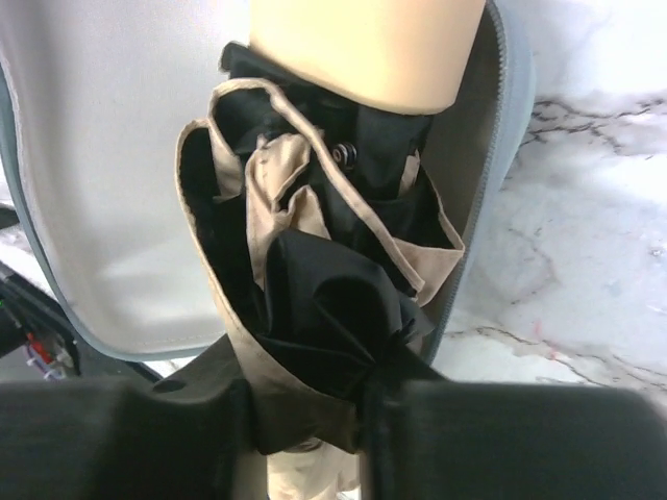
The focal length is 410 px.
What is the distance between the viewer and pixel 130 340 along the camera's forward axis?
0.193 metres

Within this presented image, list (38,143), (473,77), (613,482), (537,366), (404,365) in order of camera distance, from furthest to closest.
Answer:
(38,143)
(537,366)
(473,77)
(404,365)
(613,482)

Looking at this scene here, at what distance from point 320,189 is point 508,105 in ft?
0.169

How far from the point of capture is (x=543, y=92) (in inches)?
4.14

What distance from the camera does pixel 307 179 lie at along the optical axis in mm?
87

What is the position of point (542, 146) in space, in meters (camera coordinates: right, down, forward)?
(0.057, -0.029, 0.111)

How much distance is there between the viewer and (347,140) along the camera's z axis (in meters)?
0.091

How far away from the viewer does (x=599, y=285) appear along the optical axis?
12.1 centimetres

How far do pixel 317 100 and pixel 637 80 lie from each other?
75mm

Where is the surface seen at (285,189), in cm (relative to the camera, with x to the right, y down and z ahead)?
(-1.1, -1.3, 8.6)

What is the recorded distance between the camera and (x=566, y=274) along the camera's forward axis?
0.125m

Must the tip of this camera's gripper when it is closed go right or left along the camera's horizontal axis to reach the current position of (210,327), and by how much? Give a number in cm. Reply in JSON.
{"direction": "left", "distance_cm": 5.5}

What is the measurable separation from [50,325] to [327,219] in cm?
44.3

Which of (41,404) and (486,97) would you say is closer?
(41,404)

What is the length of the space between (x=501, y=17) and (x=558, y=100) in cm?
2.7

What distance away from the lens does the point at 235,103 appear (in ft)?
0.303

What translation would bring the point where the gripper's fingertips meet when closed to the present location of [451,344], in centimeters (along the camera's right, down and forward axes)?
(5.2, 1.7, 1.2)

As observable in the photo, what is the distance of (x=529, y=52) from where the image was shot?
0.100 metres

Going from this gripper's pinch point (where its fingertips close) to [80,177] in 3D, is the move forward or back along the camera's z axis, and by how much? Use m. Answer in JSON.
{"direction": "forward", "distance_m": 0.033}

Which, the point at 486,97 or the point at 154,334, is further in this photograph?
the point at 154,334

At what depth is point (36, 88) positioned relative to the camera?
0.169 metres

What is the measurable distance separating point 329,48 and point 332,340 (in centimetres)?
5.8

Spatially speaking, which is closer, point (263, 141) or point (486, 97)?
point (263, 141)

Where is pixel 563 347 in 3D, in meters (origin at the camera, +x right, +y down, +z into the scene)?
(0.077, 0.032, 0.137)

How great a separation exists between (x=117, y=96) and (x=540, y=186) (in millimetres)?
173

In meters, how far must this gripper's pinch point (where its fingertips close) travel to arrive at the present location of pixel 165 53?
0.115

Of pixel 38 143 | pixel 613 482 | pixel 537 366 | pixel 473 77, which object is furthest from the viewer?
pixel 38 143
